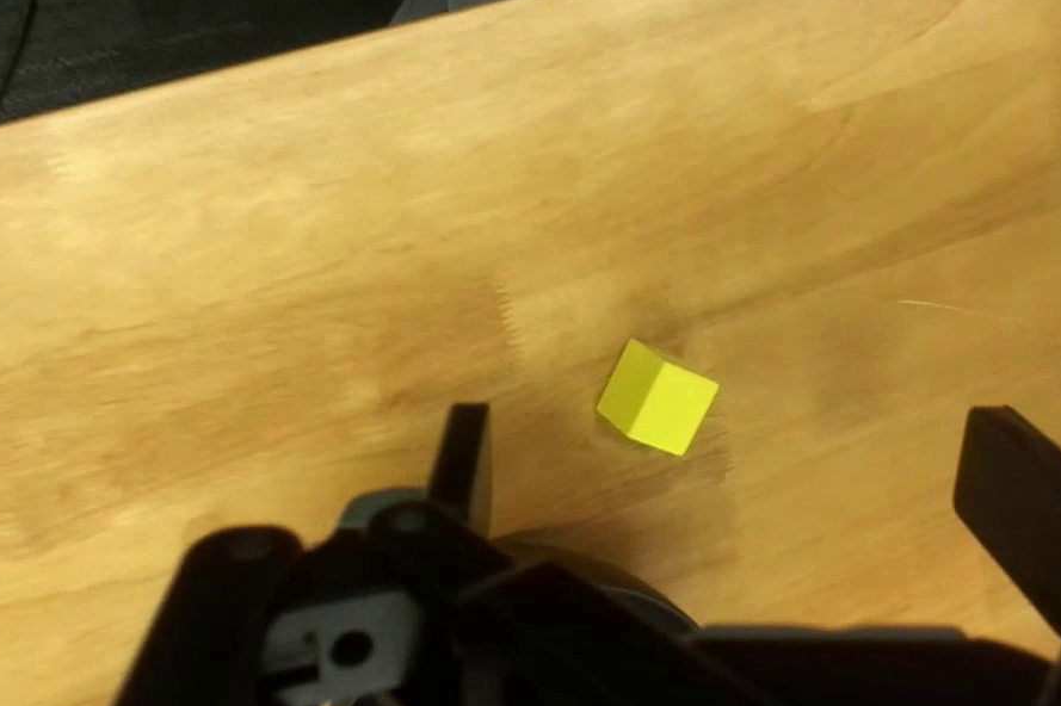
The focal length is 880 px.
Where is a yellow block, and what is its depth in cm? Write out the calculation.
Pixel: (657, 396)
Edge pixels: (611, 378), (700, 424)
Span in the image = √((700 - 611)² + (424 - 378)²) = 100 px
True span ≈ 4.1 cm
Distance = focal length · true span / span in the image = 880 · 4.1 / 100 = 36.1 cm
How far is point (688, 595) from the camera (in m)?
0.418
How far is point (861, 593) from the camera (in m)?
0.449
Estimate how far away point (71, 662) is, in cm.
34.3
